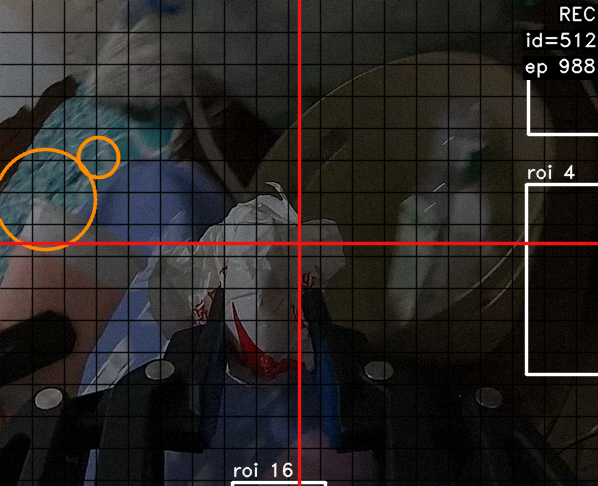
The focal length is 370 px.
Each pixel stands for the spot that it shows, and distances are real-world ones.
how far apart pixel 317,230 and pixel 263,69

The real-world distance between pixel 317,230 and pixel 263,69 is approximately 36.8 cm.

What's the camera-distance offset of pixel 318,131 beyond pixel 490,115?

Along the optical axis, pixel 318,131 is offset behind pixel 490,115 by 8.2 cm.

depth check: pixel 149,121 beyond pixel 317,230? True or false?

true

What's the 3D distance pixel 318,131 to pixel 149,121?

Pixel 318,131 and pixel 149,121 sit about 52.8 cm from each other.

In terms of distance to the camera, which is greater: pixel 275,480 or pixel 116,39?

Out of pixel 275,480 and pixel 116,39, the one further from the camera is pixel 116,39.

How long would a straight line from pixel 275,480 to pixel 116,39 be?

Pixel 275,480 and pixel 116,39 are 71.7 cm apart.

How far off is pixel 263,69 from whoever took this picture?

The camera depth at pixel 263,69 is 42.4 cm.

